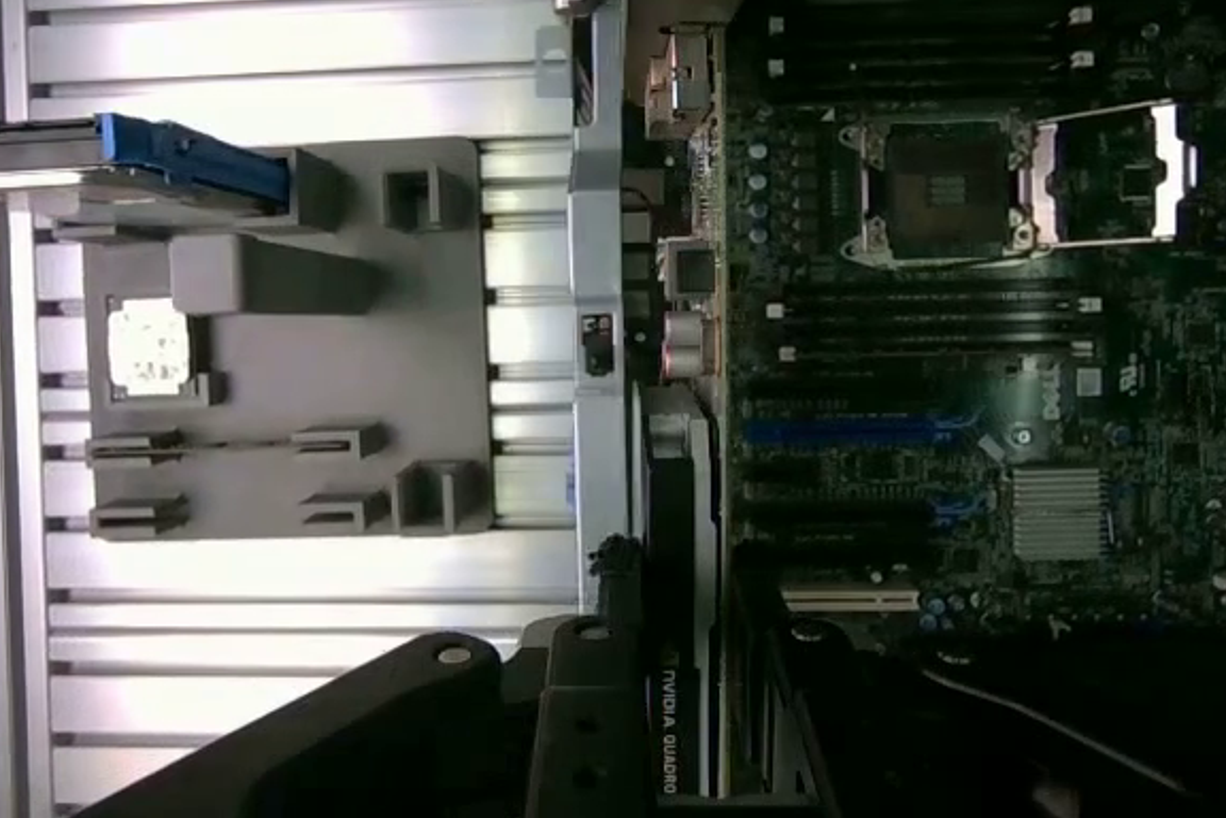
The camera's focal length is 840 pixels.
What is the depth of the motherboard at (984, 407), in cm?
41.3
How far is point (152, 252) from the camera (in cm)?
45.0
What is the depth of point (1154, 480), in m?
0.408
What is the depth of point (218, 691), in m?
0.468
